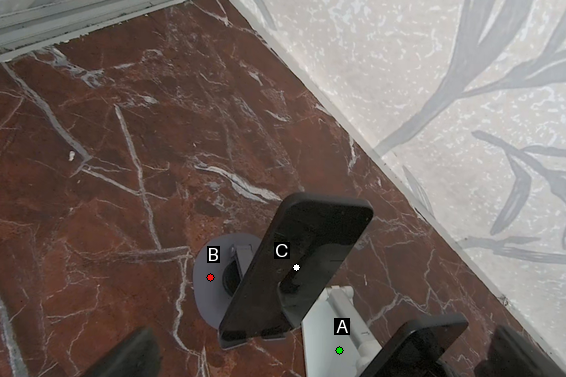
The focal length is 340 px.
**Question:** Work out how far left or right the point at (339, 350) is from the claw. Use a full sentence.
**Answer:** Measured left/right from the fingertips, the point at (339, 350) sits 1.8 centimeters right.

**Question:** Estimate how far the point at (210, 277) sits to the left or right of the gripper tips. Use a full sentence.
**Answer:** To line the gripper up with the point at (210, 277), it needs to move 10.0 centimeters left.

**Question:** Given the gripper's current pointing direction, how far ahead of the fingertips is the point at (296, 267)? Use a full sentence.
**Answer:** In the pointing direction, the distance still to close between the jaws and the point at (296, 267) is 12.1 centimeters.

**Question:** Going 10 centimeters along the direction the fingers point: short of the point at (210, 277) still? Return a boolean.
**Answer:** true

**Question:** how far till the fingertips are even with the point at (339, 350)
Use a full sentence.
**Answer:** The along-axis distance from the fingertips to the point at (339, 350) works out to 14.8 centimeters.

